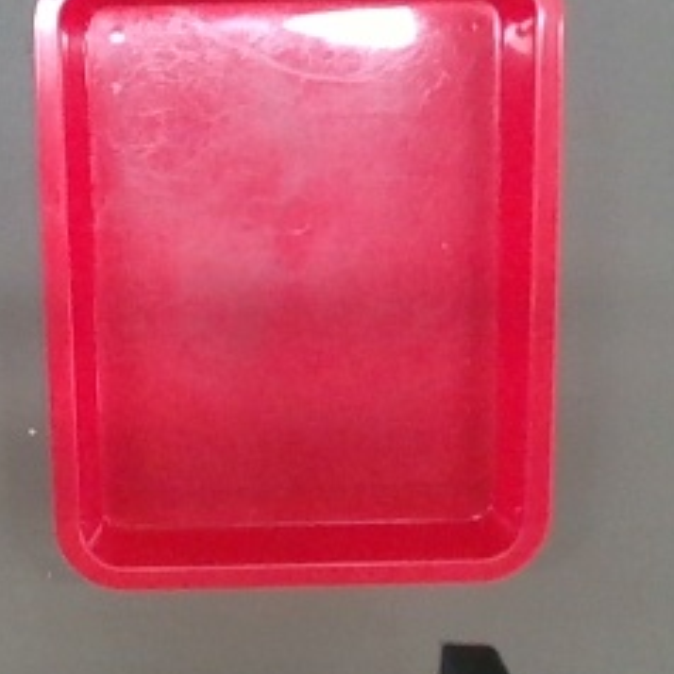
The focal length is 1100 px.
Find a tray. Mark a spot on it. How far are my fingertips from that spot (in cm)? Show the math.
Where the fingertips would meet: pixel (127, 666), depth: about 16.4 cm
Tray: pixel (301, 143), depth: about 58.1 cm
Ahead = object depth - fingertip depth = 58.1 - 16.4 = 41.7 cm
Right of the fingertips: about 6.5 cm
Down from the fingertips: about -12.6 cm
Total distance = sqrt(ahead^2 + right^2 + down^2) = sqrt(41.7^2 + 6.5^2 + (-12.6)^2) = 44.0 cm
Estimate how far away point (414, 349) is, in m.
0.597
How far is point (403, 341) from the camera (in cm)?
59.6
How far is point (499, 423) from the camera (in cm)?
59.7
